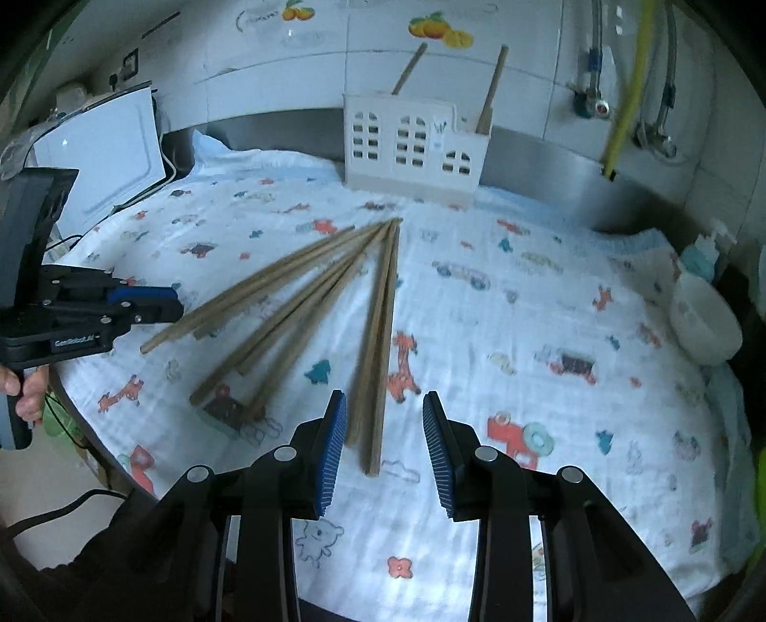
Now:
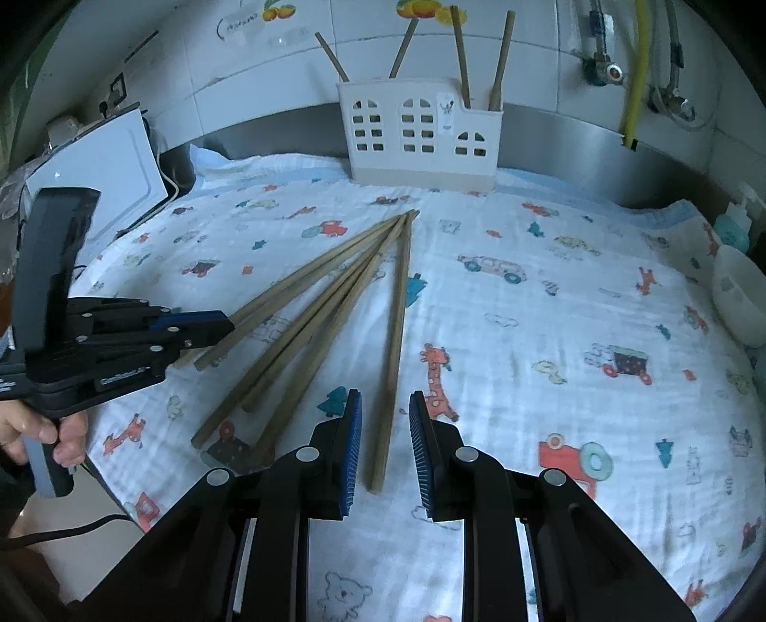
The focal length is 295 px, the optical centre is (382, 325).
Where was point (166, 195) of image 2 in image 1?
[164, 176]
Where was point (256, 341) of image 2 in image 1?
[252, 318]
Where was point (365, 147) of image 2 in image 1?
[361, 155]
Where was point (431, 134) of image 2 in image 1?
[422, 150]
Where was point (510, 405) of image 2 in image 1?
[465, 386]
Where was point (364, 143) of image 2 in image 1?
[360, 151]
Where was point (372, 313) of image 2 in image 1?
[354, 303]
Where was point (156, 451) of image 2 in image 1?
[153, 408]
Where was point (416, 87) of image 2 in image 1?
[414, 106]
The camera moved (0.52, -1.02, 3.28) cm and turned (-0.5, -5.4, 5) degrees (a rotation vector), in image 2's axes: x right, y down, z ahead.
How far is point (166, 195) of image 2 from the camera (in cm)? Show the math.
Same point in image 1: (164, 176)
Lens distortion: too large to triangulate
Depth ≈ 48.5 cm
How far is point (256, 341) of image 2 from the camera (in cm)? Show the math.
Same point in image 1: (252, 318)
Lens distortion: too large to triangulate
Depth ≈ 18.4 cm
